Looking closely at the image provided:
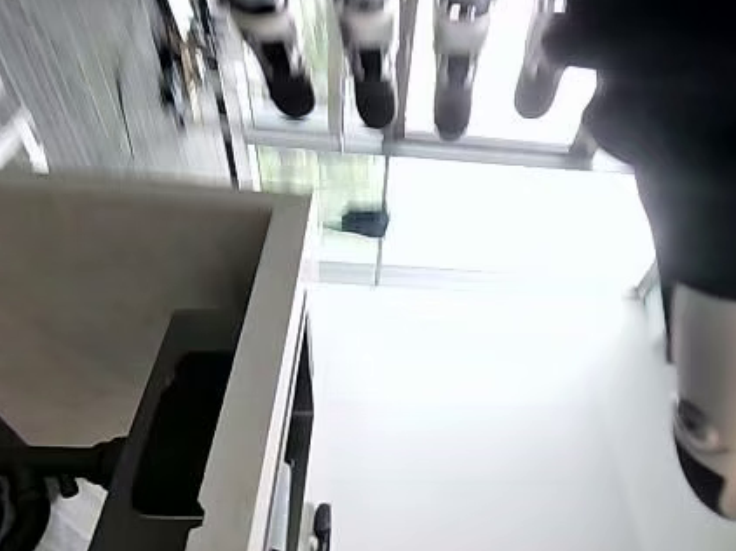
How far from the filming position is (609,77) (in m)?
0.081

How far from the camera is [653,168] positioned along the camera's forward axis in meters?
0.090

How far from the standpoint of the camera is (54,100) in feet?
4.092

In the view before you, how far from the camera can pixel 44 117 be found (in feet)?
3.996

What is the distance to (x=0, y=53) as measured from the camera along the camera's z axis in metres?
1.073

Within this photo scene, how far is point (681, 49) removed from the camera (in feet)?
0.240

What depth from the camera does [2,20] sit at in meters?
1.072
